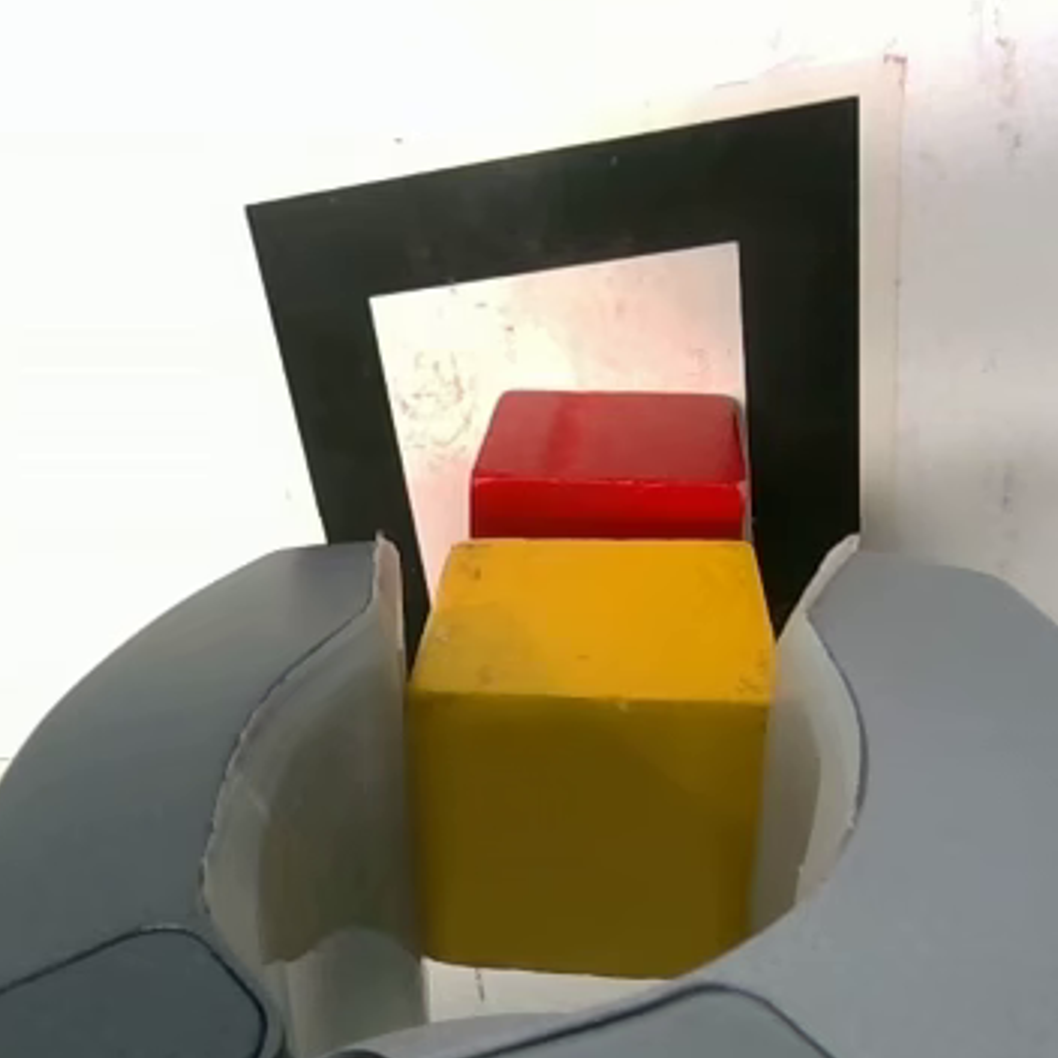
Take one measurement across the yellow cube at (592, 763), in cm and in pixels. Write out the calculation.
Real span ~ 5.3 cm
Edges: (592, 542), (592, 972)
Span in the image = 972 - 542 = 430 px
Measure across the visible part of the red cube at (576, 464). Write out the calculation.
Real span ~ 3.9 cm
Edges: (476, 463), (747, 467)
Span in the image = sqrt((747 - 476)**2 + (467 - 463)**2) = 271 px
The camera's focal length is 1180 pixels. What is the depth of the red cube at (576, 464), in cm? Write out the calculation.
Depth = focal length * real span / span in the image = 1180 * 3.9 / 271 = 17.0 cm
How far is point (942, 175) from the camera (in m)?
0.176
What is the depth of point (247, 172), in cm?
19.5
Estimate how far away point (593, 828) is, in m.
0.125
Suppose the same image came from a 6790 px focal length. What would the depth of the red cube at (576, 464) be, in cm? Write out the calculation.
Depth = focal length * real span / span in the image = 6790 * 3.9 / 271 = 97.7 cm
